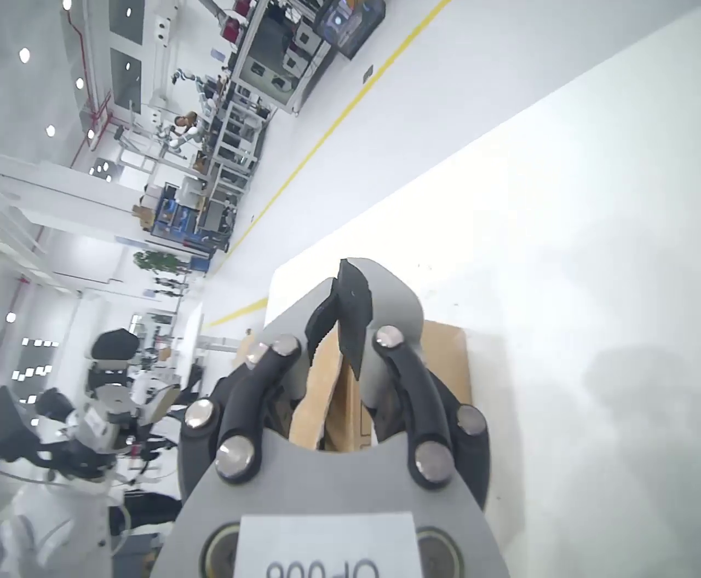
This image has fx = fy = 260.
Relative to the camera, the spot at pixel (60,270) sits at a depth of 5.5 m.
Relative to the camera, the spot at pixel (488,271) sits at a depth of 0.3 m.
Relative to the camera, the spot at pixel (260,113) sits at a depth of 4.9 m.
